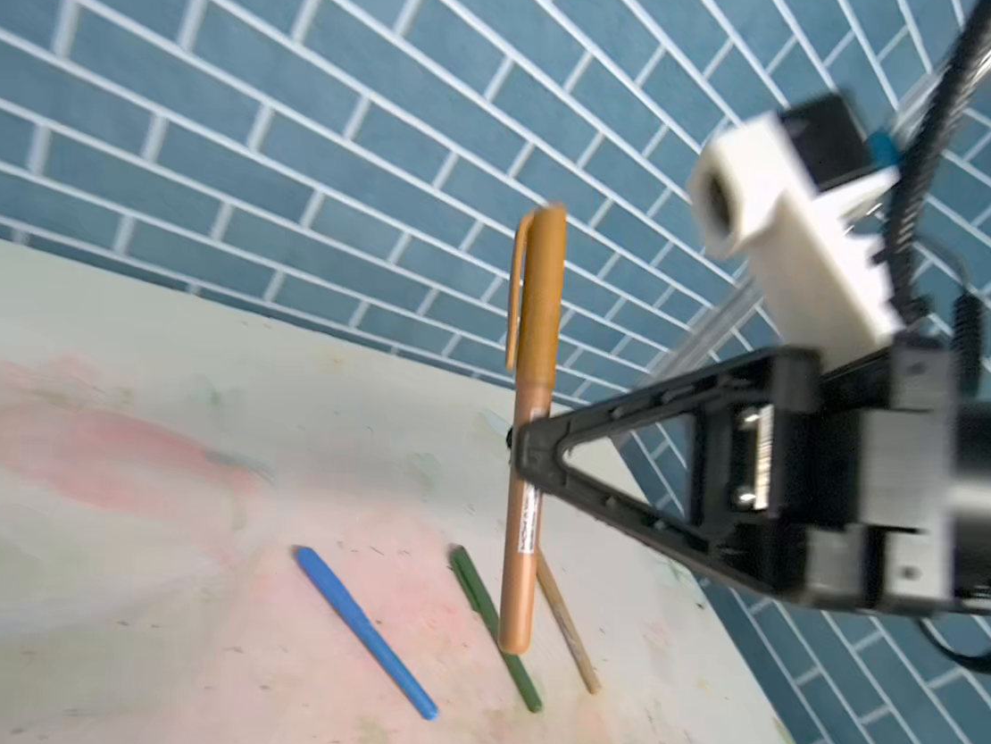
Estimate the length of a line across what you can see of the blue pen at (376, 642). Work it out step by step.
True size ≈ 14.3 cm
Endpoints: (297, 546), (437, 717)
Size in pixels = √((437 − 297)² + (717 − 546)²) = 221 px
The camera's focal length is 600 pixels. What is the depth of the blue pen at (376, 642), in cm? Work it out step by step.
Depth = focal length × true size / size in pixels = 600 × 14.3 / 221 = 38.8 cm
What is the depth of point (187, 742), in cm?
30.8
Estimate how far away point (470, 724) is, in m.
0.421
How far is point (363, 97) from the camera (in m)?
0.471
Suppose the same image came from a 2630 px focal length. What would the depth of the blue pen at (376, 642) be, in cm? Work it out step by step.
Depth = focal length × true size / size in pixels = 2630 × 14.3 / 221 = 170.2 cm
